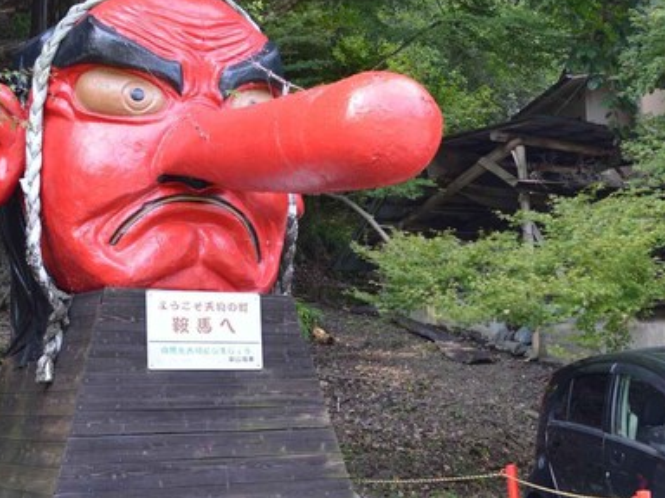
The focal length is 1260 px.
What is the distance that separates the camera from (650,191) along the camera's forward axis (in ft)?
41.3

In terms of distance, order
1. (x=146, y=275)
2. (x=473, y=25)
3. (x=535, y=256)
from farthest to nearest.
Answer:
(x=473, y=25)
(x=535, y=256)
(x=146, y=275)

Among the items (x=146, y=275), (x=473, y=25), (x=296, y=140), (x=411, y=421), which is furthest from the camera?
(x=473, y=25)

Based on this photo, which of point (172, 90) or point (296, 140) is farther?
point (172, 90)

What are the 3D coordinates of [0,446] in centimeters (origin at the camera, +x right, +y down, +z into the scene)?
(-227, 136, 872)

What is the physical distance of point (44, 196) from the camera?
310 inches

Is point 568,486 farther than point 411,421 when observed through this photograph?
No

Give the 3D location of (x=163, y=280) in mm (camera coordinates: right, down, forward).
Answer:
(-1064, 202, 7994)

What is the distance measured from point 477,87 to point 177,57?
45.0 ft

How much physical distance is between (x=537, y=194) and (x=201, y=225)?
10448 mm

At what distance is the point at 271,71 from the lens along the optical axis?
830 centimetres

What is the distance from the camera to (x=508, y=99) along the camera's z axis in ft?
89.9

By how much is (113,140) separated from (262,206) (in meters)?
1.08

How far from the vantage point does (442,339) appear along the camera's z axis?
17373mm

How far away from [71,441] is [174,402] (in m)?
0.69

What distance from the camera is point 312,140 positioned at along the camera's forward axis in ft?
21.1

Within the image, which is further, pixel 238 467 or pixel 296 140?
pixel 238 467

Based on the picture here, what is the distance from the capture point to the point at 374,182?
21.3 ft

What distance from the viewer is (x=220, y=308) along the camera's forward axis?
812 cm

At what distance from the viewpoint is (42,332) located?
838cm

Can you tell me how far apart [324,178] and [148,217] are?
5.51 ft

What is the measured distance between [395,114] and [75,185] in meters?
2.42

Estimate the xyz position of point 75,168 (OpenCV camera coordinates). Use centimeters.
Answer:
(-156, -49, 770)
